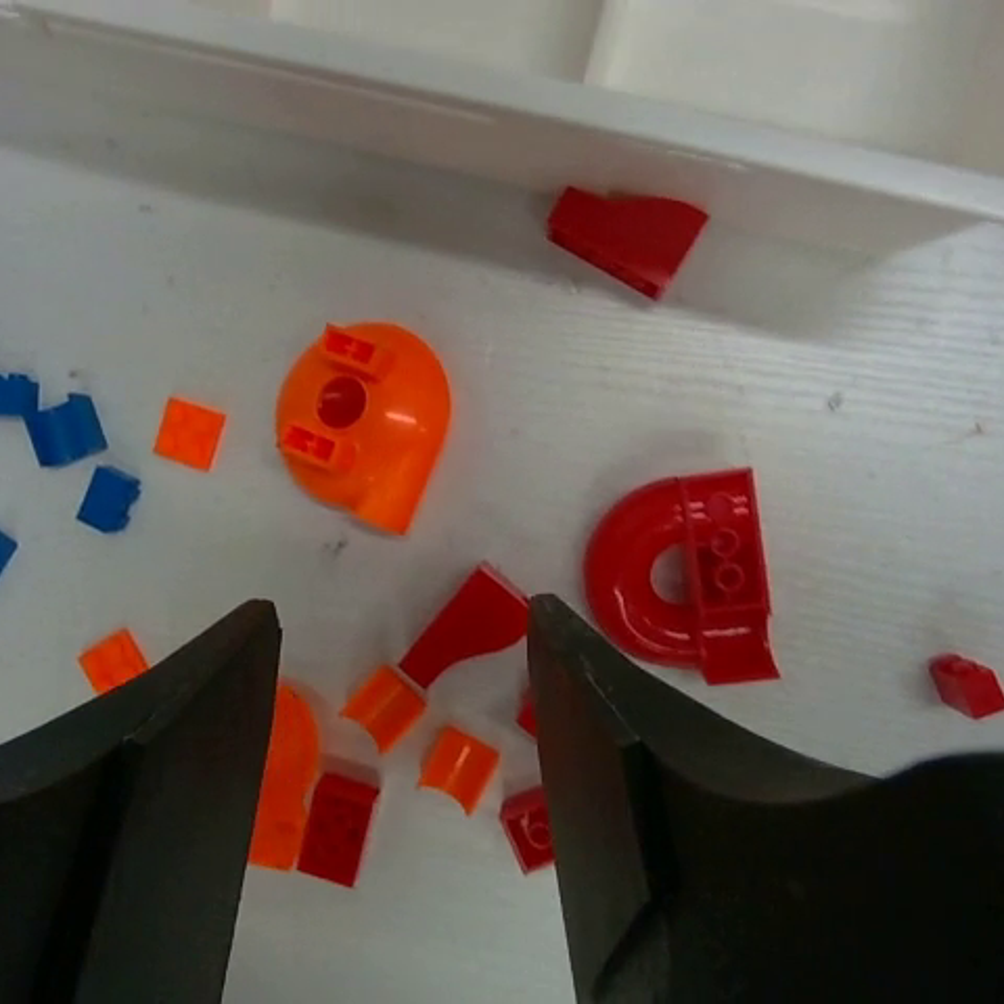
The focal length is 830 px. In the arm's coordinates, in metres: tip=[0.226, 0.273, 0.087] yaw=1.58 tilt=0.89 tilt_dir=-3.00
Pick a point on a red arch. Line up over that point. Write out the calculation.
Red arch: pixel (689, 576)
Going straight down, the gripper lands at: (453, 584)
Gap right in the image ~ 0.057 m
Gap up in the image ~ 0.003 m
Image right, in the arm's axes = (cos(yaw), sin(yaw)) = (cos(1.58), sin(1.58)) = (-0.009, 1.000)
Image up, in the arm's axes = (-sin(yaw), cos(yaw)) = (-1.000, -0.009)
Move = gap right * image right + gap up * image up = 0.057 * (-0.009, 1.000) + 0.003 * (-1.000, -0.009) = (-0.004, 0.057) m
Target = tip + move = (0.226, 0.273) + (-0.004, 0.057) = (0.222, 0.330) m
Distance to move = sqrt((-0.004)**2 + 0.057**2) = 0.057 m
Already lined up (within 0.02 m)? 0.057 >= 0.02, so no
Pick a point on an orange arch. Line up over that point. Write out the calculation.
Orange arch: pixel (367, 425)
Going straight down, the gripper lands at: (453, 584)
Gap right in the image ~ -0.017 m
Gap up in the image ~ 0.039 m
Image right, in the arm's axes = (cos(yaw), sin(yaw)) = (cos(1.58), sin(1.58)) = (-0.009, 1.000)
Image up, in the arm's axes = (-sin(yaw), cos(yaw)) = (-1.000, -0.009)
Move = gap right * image right + gap up * image up = -0.017 * (-0.009, 1.000) + 0.039 * (-1.000, -0.009) = (-0.039, -0.017) m
Target = tip + move = (0.226, 0.273) + (-0.039, -0.017) = (0.187, 0.256) m
Distance to move = sqrt((-0.039)**2 + (-0.017)**2) = 0.043 m
Already lined up (within 0.02 m)? 0.043 >= 0.02, so no
